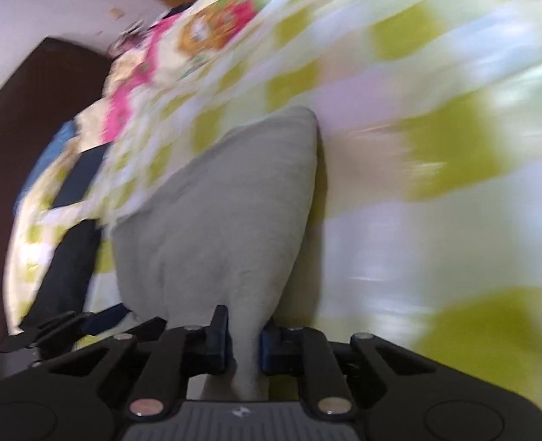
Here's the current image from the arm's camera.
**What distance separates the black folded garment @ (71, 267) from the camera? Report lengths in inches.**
16.6 inches

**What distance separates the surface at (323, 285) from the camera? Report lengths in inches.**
6.2 inches

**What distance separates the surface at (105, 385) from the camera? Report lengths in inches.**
2.2 inches

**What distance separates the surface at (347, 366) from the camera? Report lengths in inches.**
3.2 inches

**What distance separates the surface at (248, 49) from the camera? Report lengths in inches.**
14.8 inches

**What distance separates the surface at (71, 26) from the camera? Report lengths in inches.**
52.4 inches

